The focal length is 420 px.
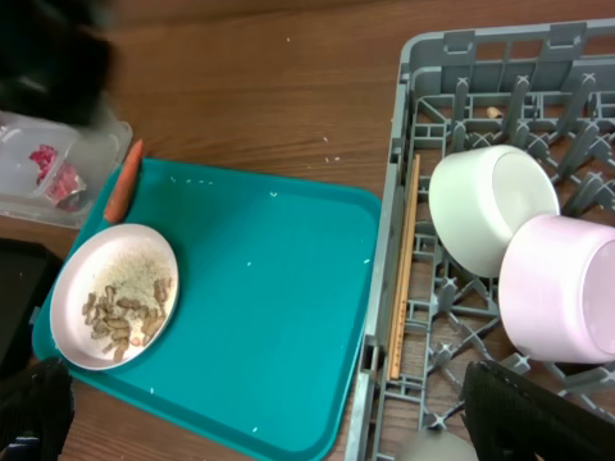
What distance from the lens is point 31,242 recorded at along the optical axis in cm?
55.3

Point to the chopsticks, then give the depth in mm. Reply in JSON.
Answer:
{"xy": [404, 277], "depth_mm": 430}

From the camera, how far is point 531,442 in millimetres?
77

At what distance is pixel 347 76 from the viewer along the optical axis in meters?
0.586

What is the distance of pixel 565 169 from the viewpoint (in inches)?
17.13

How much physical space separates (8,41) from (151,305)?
12.61 inches

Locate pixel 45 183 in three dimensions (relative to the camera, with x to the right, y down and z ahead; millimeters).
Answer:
(-330, -59, 492)

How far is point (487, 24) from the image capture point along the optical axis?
0.568 meters

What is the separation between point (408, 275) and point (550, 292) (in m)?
0.147

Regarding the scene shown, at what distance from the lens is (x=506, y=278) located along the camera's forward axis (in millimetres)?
321

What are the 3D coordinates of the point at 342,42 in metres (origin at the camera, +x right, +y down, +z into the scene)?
(0.051, -0.276, 0.616)

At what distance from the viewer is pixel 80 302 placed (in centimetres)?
51.9

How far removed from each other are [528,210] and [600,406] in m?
0.173

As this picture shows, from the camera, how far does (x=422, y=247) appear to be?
453 millimetres

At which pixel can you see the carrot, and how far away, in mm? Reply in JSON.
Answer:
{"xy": [124, 178], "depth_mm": 565}

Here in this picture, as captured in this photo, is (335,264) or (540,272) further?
(335,264)

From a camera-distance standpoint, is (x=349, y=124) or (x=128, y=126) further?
(x=128, y=126)

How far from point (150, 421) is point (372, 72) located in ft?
1.703

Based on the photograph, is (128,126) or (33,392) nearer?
(33,392)
